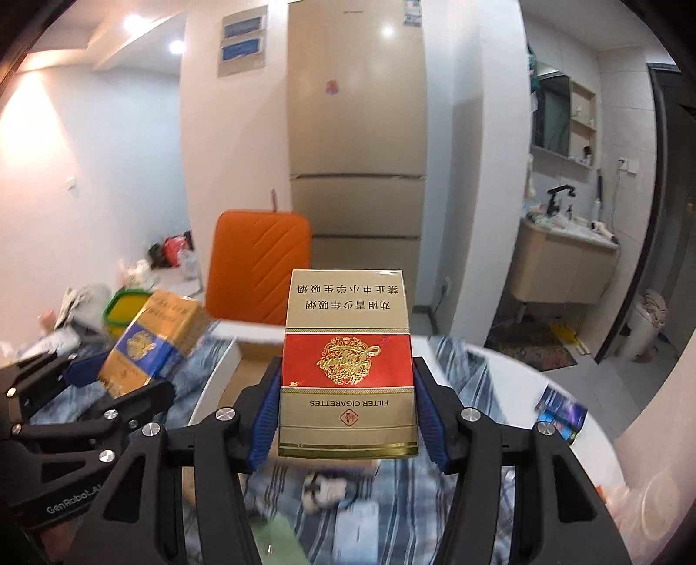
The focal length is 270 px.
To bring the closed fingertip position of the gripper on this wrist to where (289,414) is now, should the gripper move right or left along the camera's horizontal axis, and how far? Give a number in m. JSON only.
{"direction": "left", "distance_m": 0.025}

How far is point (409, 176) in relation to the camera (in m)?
0.909

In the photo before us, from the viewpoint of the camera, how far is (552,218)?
1.086 meters

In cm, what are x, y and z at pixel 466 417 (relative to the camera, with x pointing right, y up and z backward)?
(3.8, -4.0, -7.3)

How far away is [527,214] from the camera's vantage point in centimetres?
105.5

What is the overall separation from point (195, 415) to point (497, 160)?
1.242 meters

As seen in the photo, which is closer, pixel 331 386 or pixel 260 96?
pixel 331 386

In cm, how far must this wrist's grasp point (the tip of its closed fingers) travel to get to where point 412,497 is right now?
22.9

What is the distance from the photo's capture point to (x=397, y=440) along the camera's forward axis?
0.092m

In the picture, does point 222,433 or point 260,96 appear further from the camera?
point 260,96

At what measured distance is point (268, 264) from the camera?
660mm

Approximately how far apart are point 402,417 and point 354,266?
1025 millimetres

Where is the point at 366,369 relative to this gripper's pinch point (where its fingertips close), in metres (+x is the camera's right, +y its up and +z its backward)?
(0.007, 0.005, 0.022)

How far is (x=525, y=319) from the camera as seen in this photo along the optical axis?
5.521ft

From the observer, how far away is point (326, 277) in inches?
5.07

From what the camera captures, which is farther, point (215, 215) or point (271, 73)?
point (215, 215)

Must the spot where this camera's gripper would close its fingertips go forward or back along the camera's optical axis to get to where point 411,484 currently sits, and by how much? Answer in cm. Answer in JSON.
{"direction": "forward", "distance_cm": 11.2}

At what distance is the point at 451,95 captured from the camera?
1.094 meters

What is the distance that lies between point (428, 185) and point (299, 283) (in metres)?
1.472

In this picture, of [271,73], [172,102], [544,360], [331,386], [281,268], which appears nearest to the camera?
[331,386]

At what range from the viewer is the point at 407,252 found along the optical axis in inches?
41.74

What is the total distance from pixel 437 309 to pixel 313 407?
5.199ft

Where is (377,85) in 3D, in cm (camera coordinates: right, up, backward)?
(10.7, 74.0, -73.8)

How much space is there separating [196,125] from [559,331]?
9.538 feet

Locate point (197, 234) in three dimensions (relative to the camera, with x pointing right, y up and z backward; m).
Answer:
(-1.058, 0.417, -1.635)

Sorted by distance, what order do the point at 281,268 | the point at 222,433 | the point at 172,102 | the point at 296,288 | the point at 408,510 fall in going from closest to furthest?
the point at 222,433 → the point at 296,288 → the point at 408,510 → the point at 281,268 → the point at 172,102

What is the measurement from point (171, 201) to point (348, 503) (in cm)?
347.6
